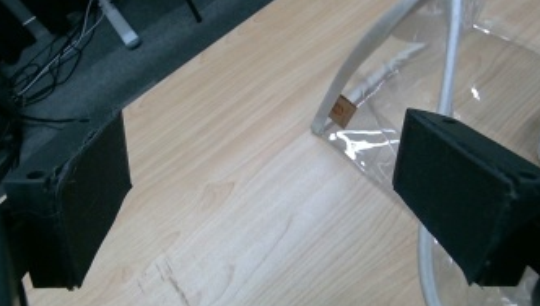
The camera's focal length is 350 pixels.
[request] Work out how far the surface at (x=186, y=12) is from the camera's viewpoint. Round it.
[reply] The camera is 65 inches from the surface at (x=186, y=12).
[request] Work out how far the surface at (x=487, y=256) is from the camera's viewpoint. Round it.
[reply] The camera is 3 inches from the surface at (x=487, y=256).
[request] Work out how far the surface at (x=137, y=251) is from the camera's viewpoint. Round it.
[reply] The camera is 12 inches from the surface at (x=137, y=251).
